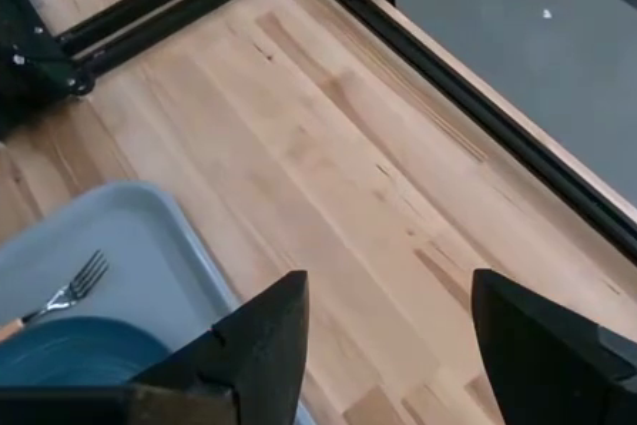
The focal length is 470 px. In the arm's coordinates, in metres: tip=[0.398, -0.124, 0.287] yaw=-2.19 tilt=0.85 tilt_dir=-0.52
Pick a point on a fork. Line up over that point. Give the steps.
Fork: pixel (73, 293)
Spot straight below the gripper: (405, 406)
Gap right in the picture ~ -0.305 m
Gap up in the picture ~ 0.098 m
Picture right, in the arm's axes = (cos(yaw), sin(yaw)) = (cos(-2.19), sin(-2.19)) = (-0.580, -0.814)
Picture up, in the arm's axes = (-sin(yaw), cos(yaw)) = (0.814, -0.580)
Move = gap right * picture right + gap up * picture up = -0.305 * (-0.580, -0.814) + 0.098 * (0.814, -0.580) = (0.257, 0.191) m
Goal = tip + move = (0.398, -0.124) + (0.257, 0.191) = (0.655, 0.067) m
Distance to move = sqrt(0.257**2 + 0.191**2) = 0.320 m
Lined up before the move (within 0.02 m)? 0.320 >= 0.02, so no
